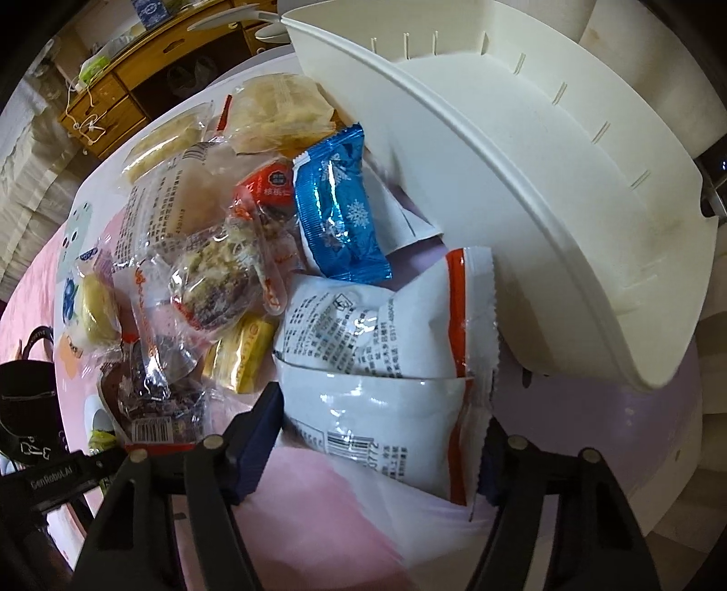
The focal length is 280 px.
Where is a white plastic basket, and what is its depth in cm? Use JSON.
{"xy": [516, 140], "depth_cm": 5.4}
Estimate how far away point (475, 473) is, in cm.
7.1
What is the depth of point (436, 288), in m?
0.087
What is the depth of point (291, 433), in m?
0.095
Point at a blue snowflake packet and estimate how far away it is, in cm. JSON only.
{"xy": [334, 214], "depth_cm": 11.5}
